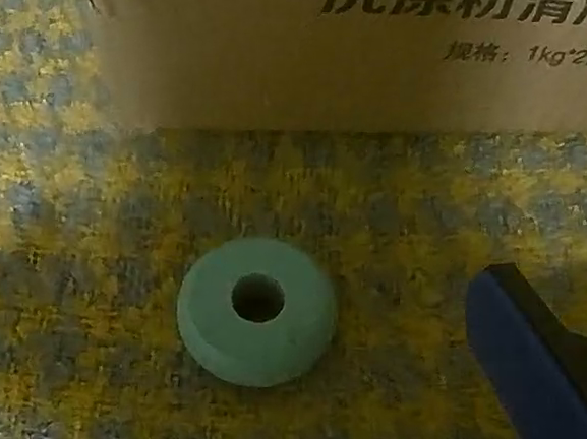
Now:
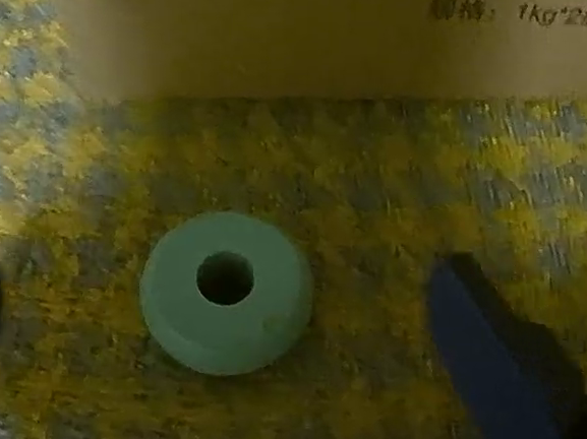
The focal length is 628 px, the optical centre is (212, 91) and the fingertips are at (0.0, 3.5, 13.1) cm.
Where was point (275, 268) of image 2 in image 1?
[302, 288]
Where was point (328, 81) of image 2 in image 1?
[350, 116]
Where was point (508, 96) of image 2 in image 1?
[517, 129]
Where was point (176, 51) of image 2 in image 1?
[208, 86]
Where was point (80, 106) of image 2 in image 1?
[116, 134]
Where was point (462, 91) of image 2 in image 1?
[474, 126]
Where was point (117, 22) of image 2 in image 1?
[154, 59]
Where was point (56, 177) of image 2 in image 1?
[94, 201]
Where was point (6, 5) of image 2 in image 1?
[42, 34]
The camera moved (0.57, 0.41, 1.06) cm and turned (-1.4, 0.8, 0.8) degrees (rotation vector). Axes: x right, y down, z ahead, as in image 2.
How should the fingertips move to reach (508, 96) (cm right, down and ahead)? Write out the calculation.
Same point in image 1: (517, 129)
Lens distortion: too large to triangulate
Estimated depth ≈ 15.2 cm
Right of the camera ≈ 7.8 cm
Down from the camera ≈ 0.1 cm
From the fingertips = (right, down, depth) − fingertips = (7.8, 0.1, 15.2) − (0.0, 3.5, 13.1) = (7.8, -3.4, 2.1) cm
Between the fingers? no
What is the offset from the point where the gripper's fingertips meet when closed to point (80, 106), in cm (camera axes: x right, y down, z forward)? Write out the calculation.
Same point in image 1: (116, 134)
Lens distortion: small
Corrected for the turn = (116, 134) rotated by (1.4, -0.8, -0.8) degrees = (108, 120)
Disparity in x = 108 − 80 = 28 px
Pixels from centre = 108 − 212 = -104 px
Depth = (focal length × move right − pixels from centre × move ahead) ÷ disparity = (628 × 0.57 − (-104) × 1.06) ÷ 28 = (357.96 − (-110.24)) ÷ 28 = 468.2 ÷ 28 = 16.7 cm
Right of the camera = (x − centre x) × depth ÷ focal length = (80 − 212) × 16.7 ÷ 628 = -3.5 cm
Down from the camera = (y − centre y) × depth ÷ focal length = (106 − 91) × 16.7 ÷ 628 = 0.4 cm
From the fingertips = (right, down, depth) − fingertips = (-3.5, 0.4, 16.7) − (0.0, 3.5, 13.1) = (-3.5, -3.1, 3.6) cm
Between the fingers? no
